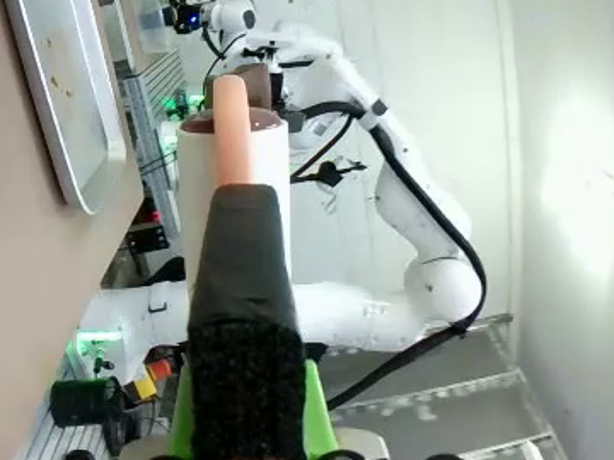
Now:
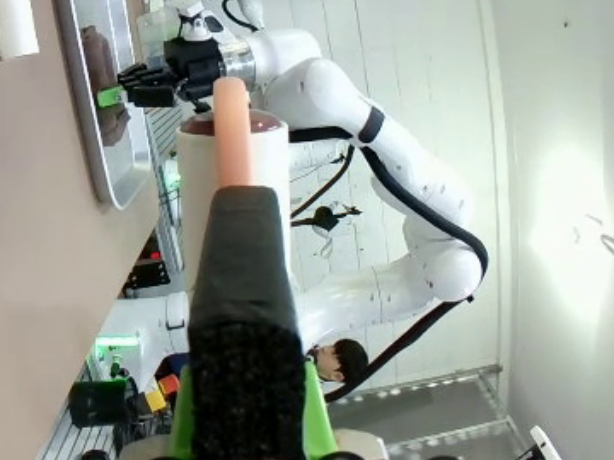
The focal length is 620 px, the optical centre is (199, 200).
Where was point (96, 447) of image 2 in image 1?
[80, 447]
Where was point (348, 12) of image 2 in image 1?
out of view
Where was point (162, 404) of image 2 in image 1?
[152, 390]
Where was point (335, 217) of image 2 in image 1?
[339, 172]
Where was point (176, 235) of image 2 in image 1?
[174, 200]
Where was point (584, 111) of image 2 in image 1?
[596, 62]
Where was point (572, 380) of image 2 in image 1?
[582, 336]
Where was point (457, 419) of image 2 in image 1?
[467, 371]
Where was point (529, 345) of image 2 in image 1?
[540, 296]
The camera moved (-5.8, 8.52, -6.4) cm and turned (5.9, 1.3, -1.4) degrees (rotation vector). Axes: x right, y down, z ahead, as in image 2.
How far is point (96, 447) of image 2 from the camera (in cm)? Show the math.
In image 1: (80, 447)
Lens distortion: too large to triangulate
Estimated depth ~ 100.0 cm
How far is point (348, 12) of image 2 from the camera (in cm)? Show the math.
In image 1: out of view, so can't triangulate
Estimated depth ~ 370.5 cm
